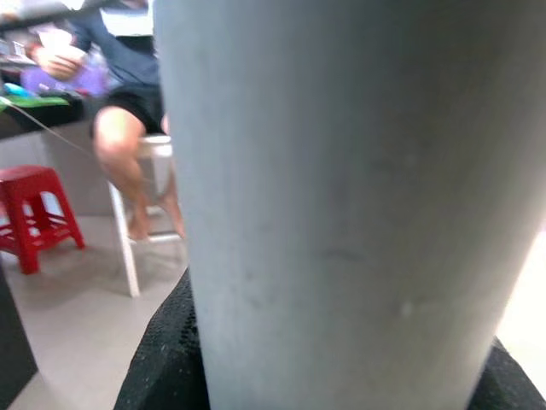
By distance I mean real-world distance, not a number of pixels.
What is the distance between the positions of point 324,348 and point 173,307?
0.031m

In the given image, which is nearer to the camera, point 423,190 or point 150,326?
point 423,190

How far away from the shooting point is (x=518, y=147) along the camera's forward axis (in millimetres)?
45

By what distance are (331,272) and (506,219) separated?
26 millimetres

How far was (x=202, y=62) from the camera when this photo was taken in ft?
0.153

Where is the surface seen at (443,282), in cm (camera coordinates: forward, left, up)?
(5.2, -2.6, -1.2)

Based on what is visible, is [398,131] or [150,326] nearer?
[398,131]

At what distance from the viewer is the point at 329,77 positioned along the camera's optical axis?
42 mm

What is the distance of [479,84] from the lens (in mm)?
41

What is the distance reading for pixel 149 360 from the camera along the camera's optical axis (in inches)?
2.42

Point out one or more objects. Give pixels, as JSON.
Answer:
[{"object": "red stool", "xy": [34, 214]}, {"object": "white stool", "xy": [157, 149]}]

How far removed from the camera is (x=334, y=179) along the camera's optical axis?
0.152ft

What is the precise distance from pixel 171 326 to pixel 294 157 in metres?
0.042

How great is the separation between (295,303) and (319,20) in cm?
4.0

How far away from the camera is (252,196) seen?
5.0cm

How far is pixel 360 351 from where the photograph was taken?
5.6cm

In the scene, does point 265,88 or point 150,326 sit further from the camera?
point 150,326

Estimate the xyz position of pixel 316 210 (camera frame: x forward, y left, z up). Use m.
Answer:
(0.048, -0.006, -0.001)
